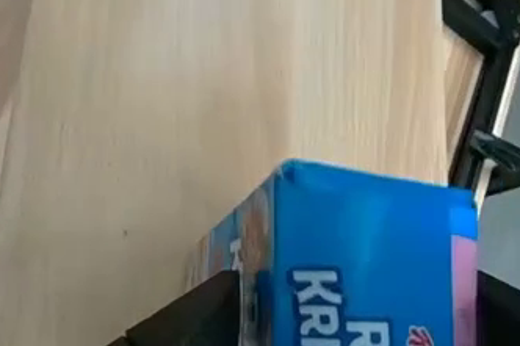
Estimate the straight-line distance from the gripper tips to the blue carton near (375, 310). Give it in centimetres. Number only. 2.5
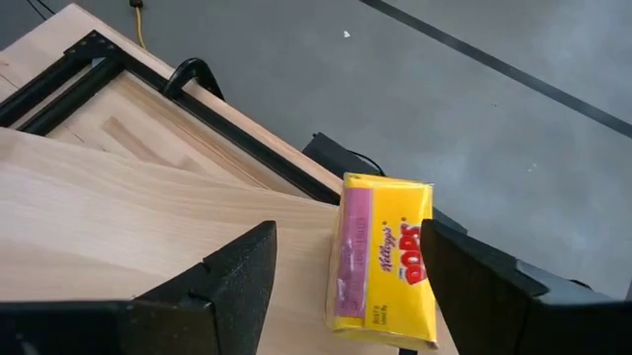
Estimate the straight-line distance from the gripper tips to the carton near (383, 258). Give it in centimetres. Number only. 3.1
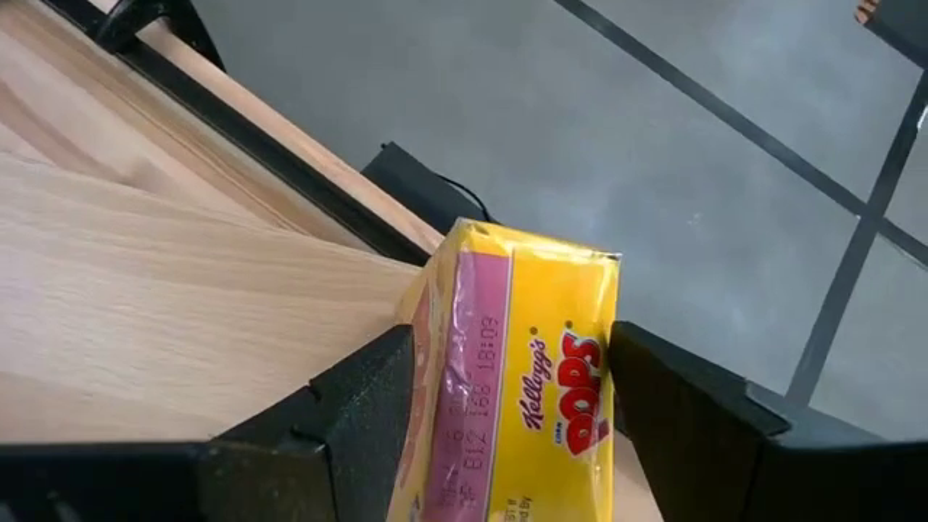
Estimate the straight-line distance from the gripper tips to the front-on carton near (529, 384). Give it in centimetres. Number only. 1.1
